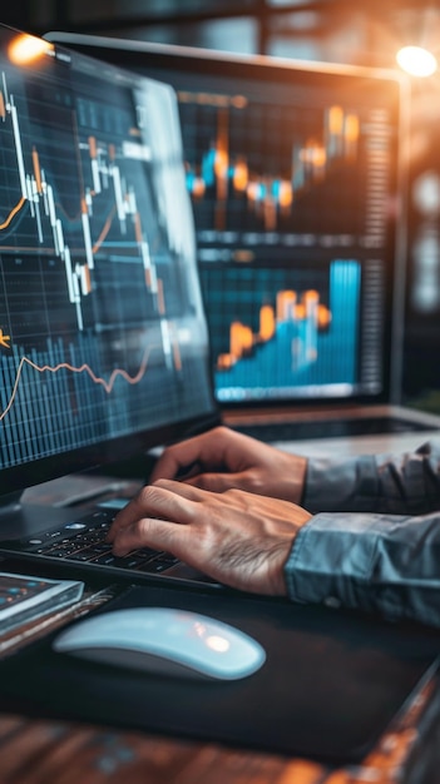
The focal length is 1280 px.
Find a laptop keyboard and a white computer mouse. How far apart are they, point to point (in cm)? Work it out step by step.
Laptop keyboard: at (93, 546), depth ≈ 84.5 cm
White computer mouse: at (163, 643), depth ≈ 67.7 cm
Gap across the image ≈ 6.2 cm
Depth gap = 84.5 − 67.7 = 16.8 cm
Distance = √(gap across the image² + depth gap²) = √(6.2² + 16.8²) = 17.9 cm
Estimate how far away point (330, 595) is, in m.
0.762
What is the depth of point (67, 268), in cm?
95.8
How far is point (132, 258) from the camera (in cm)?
105.6
